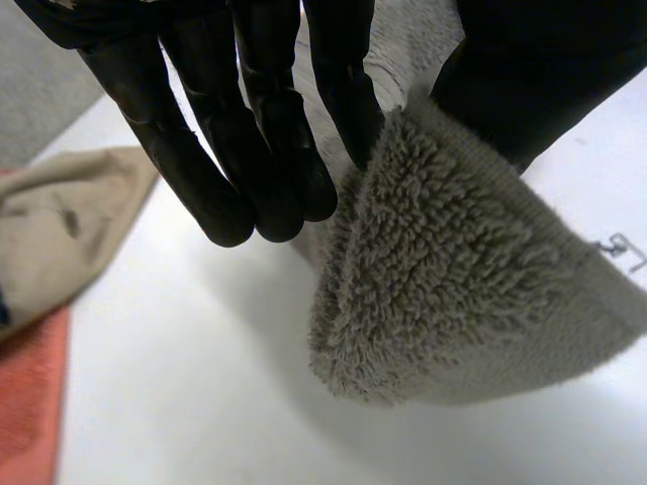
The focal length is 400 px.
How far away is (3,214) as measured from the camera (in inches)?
11.27

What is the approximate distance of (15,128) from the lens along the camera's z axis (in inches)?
19.10

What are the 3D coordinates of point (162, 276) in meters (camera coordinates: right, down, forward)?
(-0.095, 0.018, 0.233)

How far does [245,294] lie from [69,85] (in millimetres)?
481

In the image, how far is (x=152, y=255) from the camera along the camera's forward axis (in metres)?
0.245

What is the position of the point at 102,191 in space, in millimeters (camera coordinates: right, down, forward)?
(-163, -40, 290)

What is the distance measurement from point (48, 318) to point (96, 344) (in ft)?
0.142

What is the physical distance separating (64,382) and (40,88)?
44.7 centimetres

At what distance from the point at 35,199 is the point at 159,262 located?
131mm

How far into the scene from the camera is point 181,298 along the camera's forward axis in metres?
0.221

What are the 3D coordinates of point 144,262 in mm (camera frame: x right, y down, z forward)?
(-111, 10, 243)

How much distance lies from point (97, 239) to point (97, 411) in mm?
112

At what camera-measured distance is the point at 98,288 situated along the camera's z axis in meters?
0.241

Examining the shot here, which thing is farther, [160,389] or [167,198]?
[167,198]

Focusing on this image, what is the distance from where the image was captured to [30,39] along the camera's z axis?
0.478 metres

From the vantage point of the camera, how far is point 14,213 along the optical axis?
0.285m

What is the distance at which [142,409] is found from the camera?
19.1 centimetres

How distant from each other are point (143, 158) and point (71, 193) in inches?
2.28

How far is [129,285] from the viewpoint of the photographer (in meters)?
0.236
